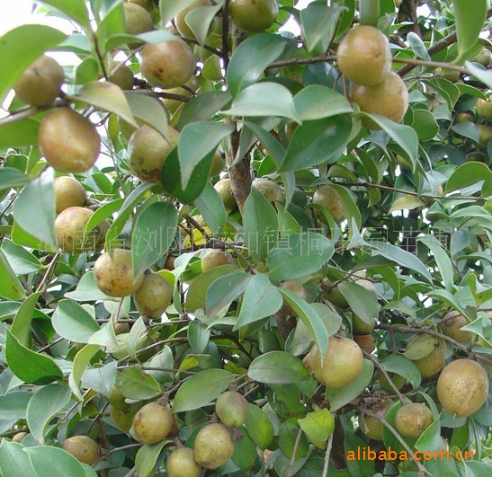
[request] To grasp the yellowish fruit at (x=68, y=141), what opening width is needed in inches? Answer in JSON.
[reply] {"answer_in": 1.3}
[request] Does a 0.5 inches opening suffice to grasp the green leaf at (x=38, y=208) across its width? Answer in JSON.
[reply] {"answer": false}
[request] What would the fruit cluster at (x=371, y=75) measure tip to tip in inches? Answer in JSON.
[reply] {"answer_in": 2.6}
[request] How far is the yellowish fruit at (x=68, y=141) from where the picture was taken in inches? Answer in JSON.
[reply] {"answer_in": 19.6}
